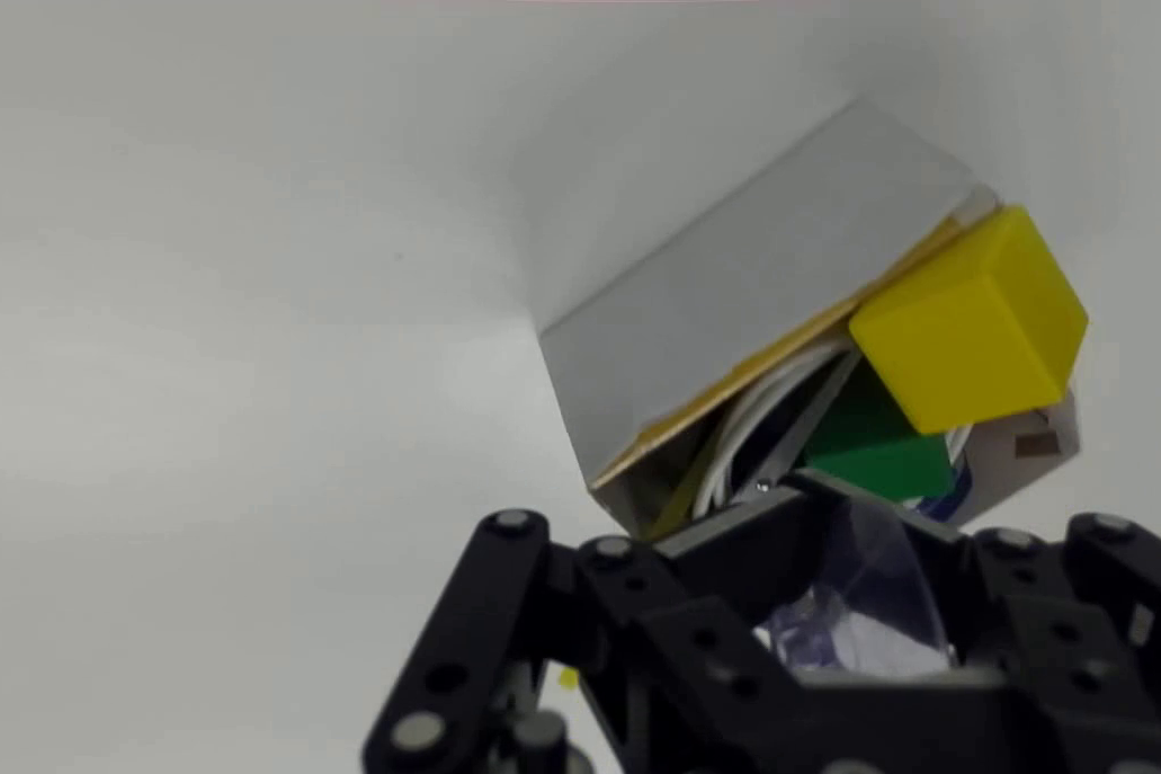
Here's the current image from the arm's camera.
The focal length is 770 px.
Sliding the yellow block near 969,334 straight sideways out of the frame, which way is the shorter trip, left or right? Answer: right
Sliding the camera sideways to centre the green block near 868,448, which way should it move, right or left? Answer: right
